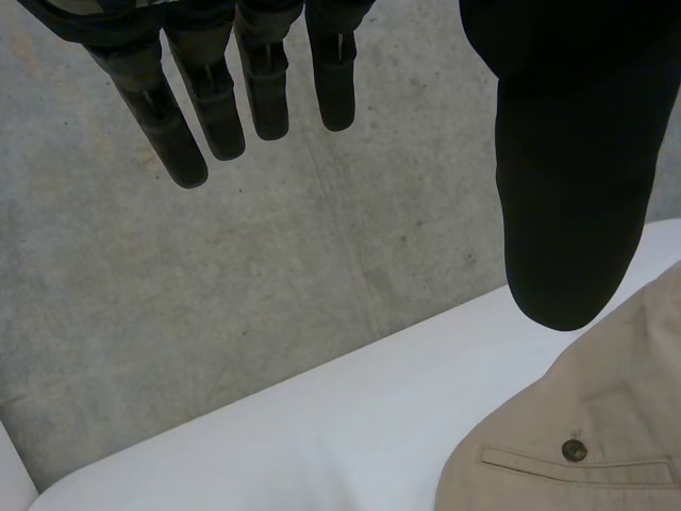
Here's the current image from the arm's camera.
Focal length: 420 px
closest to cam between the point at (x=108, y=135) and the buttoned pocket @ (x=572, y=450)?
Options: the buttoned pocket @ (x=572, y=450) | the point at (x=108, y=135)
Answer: the buttoned pocket @ (x=572, y=450)
